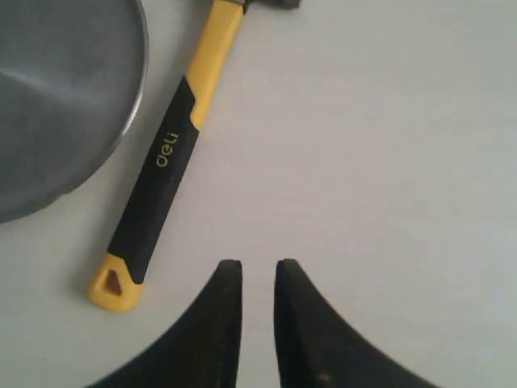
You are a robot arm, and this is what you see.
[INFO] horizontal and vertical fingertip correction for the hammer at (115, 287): 0.10 metres left / 0.10 metres down.
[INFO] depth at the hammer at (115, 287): 0.28 metres.
